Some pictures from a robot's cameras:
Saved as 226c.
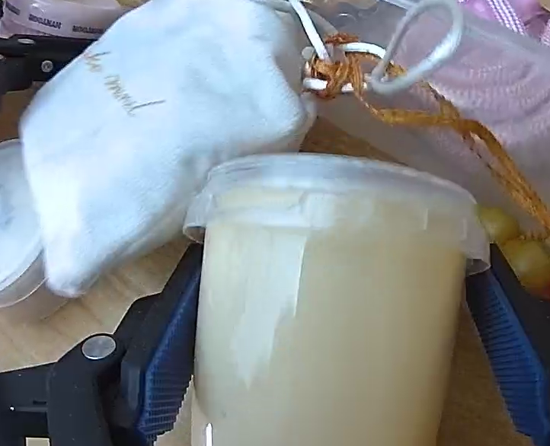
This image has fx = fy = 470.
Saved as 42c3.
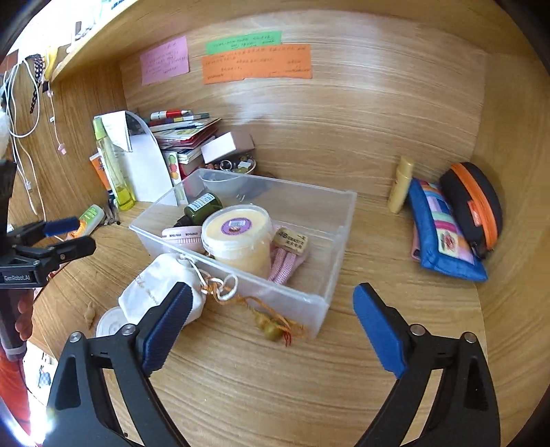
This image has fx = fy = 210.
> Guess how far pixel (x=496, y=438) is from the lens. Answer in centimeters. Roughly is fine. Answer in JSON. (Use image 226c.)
{"result_cm": 11}
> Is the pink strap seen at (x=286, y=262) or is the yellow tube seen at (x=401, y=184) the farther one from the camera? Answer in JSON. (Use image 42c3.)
{"result": "yellow tube"}
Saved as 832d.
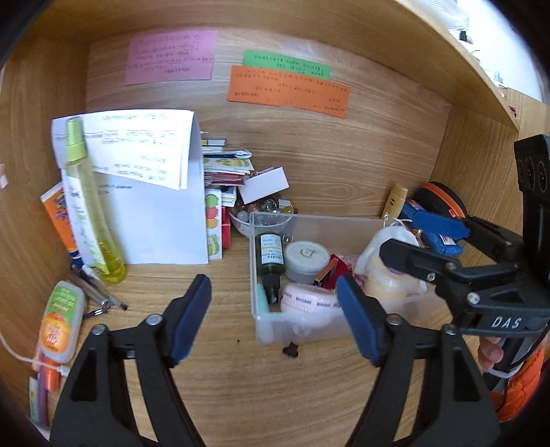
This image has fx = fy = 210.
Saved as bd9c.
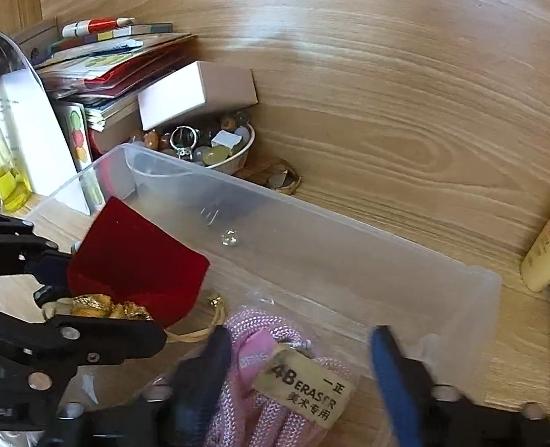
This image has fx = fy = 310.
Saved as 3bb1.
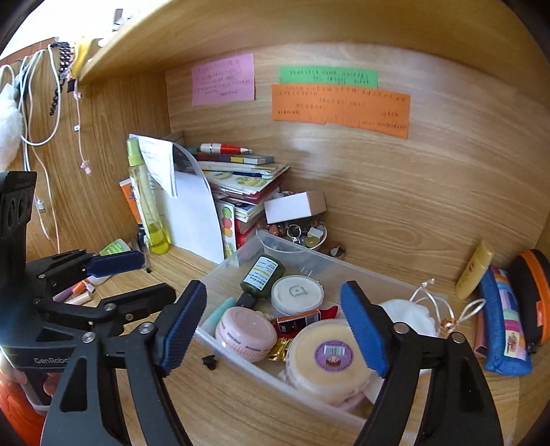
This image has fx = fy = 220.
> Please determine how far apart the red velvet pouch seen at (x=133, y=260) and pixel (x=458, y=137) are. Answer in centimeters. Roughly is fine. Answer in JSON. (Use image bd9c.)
{"result_cm": 24}
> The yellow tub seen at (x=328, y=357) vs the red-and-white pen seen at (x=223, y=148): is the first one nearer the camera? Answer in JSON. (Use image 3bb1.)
{"result": true}
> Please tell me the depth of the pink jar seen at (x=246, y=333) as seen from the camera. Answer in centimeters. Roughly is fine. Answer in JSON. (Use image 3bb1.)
{"result_cm": 18}
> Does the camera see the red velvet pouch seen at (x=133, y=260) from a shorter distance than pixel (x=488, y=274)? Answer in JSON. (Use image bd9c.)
{"result": false}
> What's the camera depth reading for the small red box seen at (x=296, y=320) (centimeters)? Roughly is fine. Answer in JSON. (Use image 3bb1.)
{"result_cm": 22}
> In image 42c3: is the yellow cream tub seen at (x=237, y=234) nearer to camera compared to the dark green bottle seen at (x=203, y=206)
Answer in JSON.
{"result": true}
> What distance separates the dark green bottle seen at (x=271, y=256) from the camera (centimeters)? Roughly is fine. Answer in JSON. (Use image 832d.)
{"result_cm": 26}
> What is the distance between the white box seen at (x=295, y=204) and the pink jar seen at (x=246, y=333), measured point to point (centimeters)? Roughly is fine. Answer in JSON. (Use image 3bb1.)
{"result_cm": 18}
